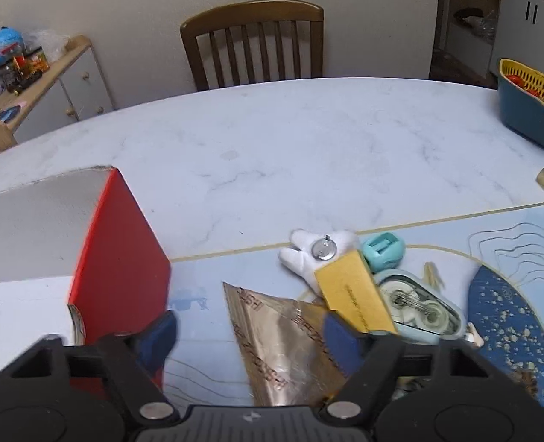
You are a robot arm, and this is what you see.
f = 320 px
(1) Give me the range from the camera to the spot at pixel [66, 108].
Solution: 692 mm
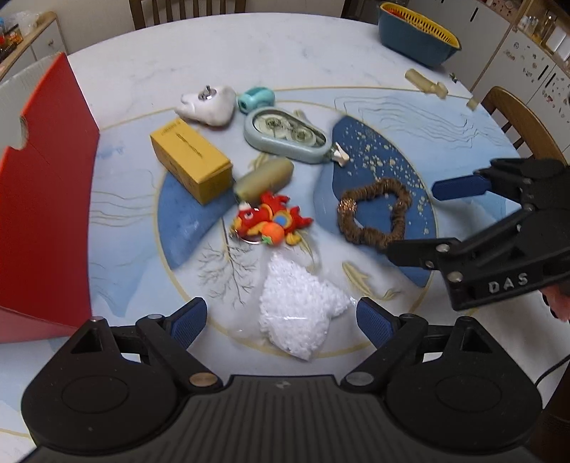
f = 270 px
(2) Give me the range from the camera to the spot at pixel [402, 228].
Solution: 202 mm
